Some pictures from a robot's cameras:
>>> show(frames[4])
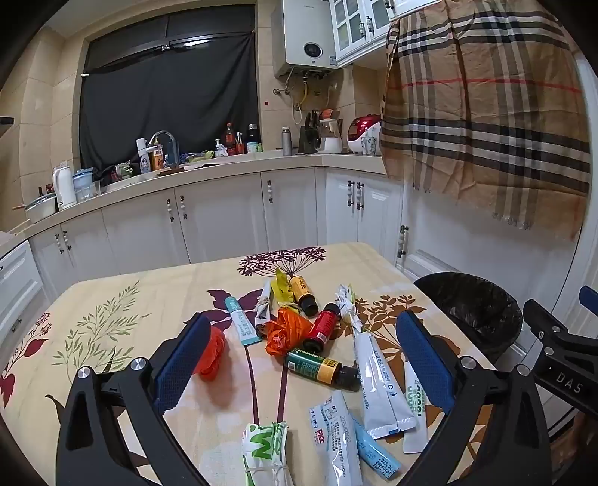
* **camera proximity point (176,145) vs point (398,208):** point (398,208)
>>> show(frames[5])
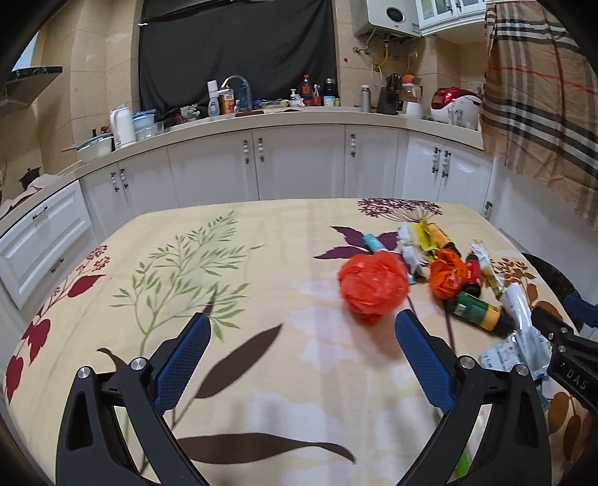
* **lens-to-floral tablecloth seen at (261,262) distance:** 27.2 cm
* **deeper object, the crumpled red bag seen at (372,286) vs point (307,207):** point (307,207)
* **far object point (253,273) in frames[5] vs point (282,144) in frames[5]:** point (282,144) in frames[5]
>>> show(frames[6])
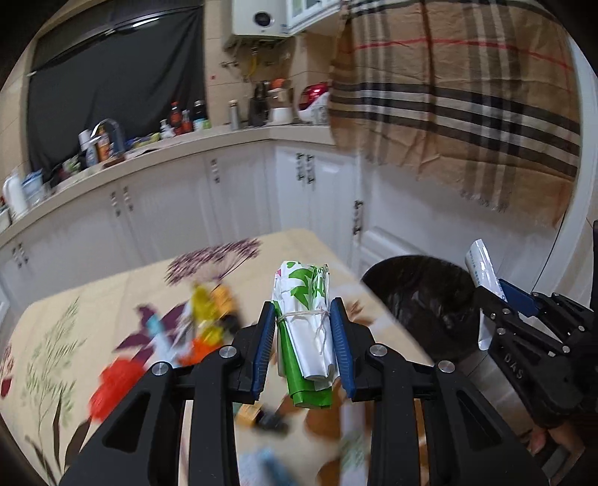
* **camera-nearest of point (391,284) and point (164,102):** point (391,284)
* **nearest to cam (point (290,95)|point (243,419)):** point (243,419)
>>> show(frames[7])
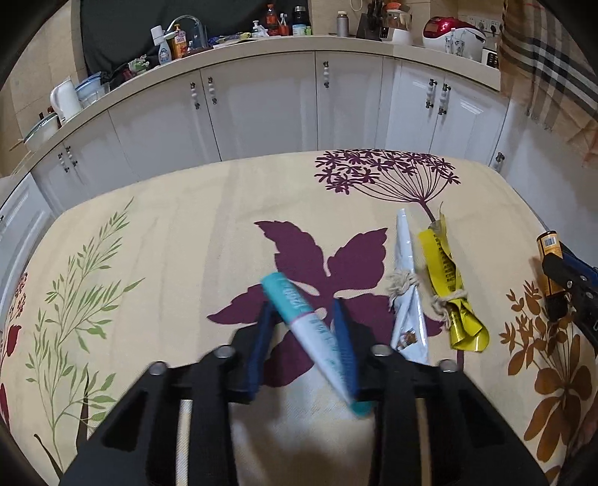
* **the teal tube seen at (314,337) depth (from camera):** 10.8 cm
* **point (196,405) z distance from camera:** 5.1 cm
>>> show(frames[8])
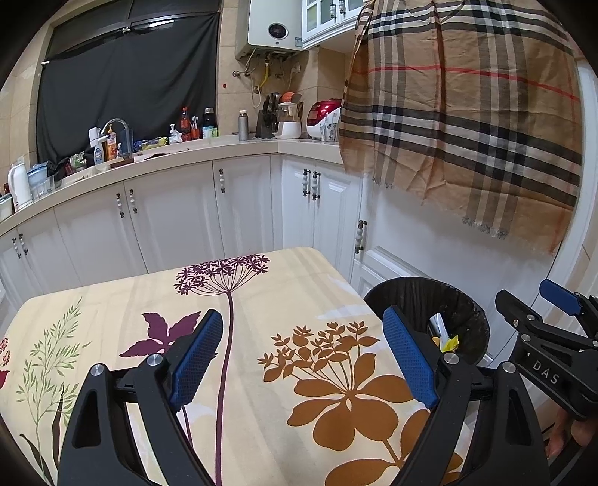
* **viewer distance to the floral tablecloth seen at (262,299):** 32.4 cm
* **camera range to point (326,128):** 92.7 cm
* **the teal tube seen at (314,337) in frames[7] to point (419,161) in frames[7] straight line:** 23.2 cm
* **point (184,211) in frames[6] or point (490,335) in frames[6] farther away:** point (184,211) in frames[6]
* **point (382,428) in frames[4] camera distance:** 13.7 cm
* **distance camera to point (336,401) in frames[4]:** 14.8 cm
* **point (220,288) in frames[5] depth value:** 23.4 cm
